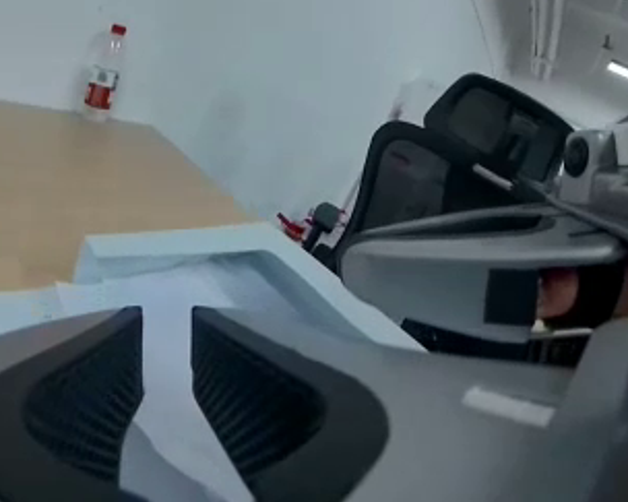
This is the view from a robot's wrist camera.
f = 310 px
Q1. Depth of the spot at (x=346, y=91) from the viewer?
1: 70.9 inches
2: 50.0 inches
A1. 2

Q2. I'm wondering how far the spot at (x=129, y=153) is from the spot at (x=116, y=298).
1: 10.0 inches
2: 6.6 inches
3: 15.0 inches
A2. 3

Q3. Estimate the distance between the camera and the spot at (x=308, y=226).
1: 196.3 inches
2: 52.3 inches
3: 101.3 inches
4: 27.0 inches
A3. 2

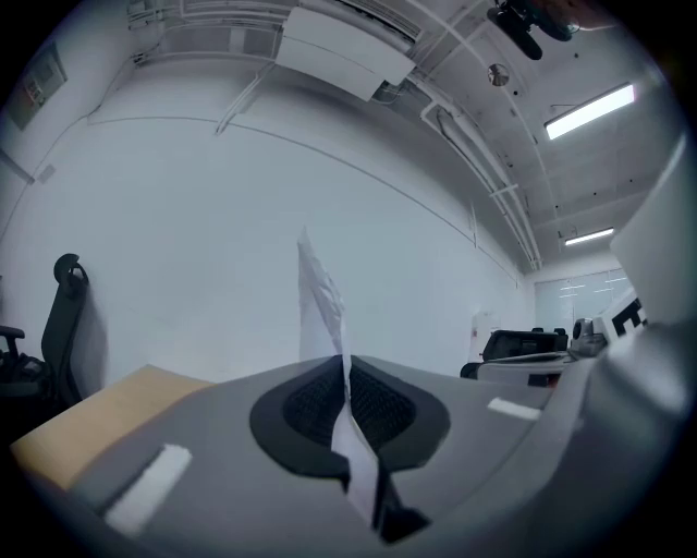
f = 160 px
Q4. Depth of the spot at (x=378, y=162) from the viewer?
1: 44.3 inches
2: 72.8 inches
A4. 1

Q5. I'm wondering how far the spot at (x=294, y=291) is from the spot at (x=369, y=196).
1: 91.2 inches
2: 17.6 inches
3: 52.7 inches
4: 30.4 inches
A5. 4

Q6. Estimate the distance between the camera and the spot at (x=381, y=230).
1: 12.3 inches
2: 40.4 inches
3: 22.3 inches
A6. 2

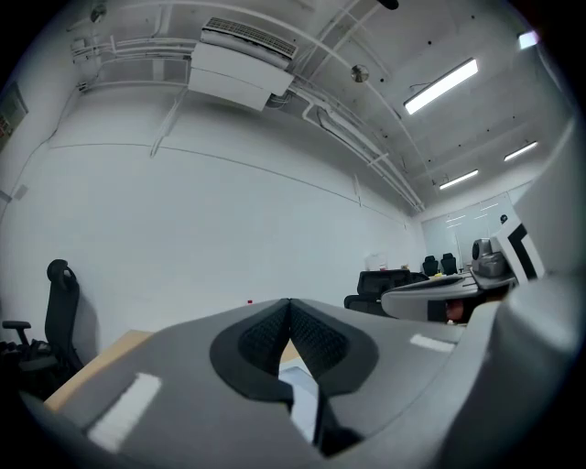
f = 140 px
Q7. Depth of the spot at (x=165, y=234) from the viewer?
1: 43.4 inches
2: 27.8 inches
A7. 2

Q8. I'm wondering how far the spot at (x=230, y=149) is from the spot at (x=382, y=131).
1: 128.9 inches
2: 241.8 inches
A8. 1

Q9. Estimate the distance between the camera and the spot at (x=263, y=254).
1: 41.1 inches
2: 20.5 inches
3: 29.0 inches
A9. 1

